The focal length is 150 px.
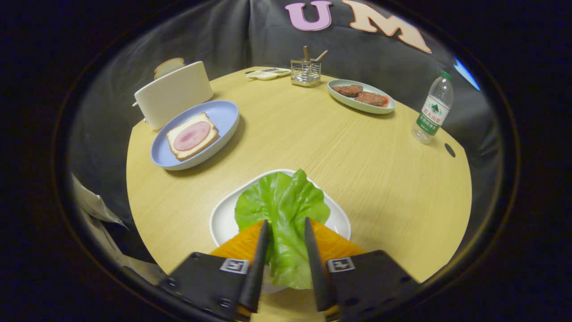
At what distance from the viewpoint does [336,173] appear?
0.209 metres

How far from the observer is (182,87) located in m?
0.256

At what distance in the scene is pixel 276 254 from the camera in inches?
4.12

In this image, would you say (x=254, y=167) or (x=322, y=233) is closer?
(x=322, y=233)

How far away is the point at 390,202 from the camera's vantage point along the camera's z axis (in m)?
0.171

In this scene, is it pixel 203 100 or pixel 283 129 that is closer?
pixel 283 129

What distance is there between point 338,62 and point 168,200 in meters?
0.843

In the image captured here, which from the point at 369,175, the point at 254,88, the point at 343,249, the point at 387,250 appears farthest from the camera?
the point at 254,88

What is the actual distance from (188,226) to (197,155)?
119mm

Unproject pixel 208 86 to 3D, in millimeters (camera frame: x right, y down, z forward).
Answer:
(-245, -281, 329)

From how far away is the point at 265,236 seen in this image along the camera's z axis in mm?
110

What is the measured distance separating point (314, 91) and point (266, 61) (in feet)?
2.154

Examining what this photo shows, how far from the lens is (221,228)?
0.150 metres

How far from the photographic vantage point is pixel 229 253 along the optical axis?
0.077 meters

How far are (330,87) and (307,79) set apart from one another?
0.311ft

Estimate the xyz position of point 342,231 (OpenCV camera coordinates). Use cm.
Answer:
(6.2, 8.7, 14.7)

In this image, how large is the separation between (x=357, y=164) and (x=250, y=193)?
0.167m

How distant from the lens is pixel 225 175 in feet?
0.674

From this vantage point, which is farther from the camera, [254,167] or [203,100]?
[203,100]

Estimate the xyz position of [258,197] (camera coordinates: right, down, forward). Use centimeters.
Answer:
(-3.3, 3.7, 15.1)

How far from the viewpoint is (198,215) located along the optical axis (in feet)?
0.540

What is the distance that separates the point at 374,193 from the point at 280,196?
13.8 cm

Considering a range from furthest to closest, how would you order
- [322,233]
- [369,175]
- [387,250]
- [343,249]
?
[369,175] → [387,250] → [322,233] → [343,249]
